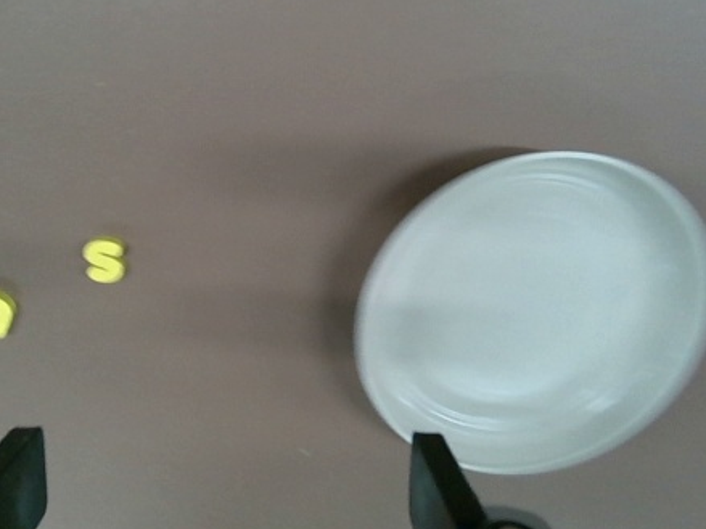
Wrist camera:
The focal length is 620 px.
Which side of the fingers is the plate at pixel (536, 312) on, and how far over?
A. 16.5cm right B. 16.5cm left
A.
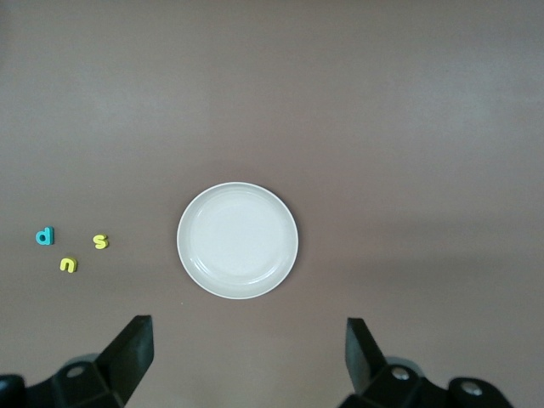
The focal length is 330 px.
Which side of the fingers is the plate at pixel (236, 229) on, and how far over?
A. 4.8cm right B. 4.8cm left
B.
